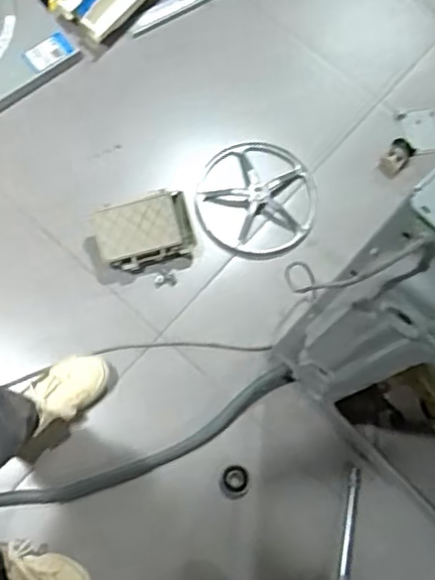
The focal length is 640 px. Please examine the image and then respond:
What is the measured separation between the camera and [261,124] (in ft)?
5.078

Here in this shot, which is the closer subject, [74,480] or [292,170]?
[74,480]

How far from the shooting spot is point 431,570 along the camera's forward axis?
1274 mm

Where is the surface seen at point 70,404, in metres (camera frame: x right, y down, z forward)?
(-0.286, 0.223, 1.233)

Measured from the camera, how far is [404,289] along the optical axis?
0.717m

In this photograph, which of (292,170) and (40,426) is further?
(292,170)

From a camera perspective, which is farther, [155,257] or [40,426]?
[155,257]

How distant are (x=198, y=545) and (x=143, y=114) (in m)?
0.966

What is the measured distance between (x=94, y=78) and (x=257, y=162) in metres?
0.441

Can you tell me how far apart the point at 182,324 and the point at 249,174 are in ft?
1.213

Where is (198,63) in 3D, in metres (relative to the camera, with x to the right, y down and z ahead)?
(-0.047, -0.547, 1.560)

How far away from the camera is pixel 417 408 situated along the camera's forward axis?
1339 millimetres

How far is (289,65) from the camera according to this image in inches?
62.37

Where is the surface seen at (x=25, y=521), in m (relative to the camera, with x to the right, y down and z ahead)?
(-0.375, 0.452, 1.226)

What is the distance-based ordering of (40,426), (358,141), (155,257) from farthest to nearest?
1. (358,141)
2. (155,257)
3. (40,426)

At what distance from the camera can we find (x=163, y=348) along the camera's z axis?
1355 millimetres

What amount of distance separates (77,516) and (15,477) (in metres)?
0.143

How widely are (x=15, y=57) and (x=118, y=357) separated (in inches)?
29.20

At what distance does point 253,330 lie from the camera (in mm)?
1366

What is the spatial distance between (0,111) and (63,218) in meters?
0.295

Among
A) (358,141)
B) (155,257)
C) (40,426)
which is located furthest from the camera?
(358,141)

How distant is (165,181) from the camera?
149.4cm

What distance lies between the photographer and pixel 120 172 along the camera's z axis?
1.484m
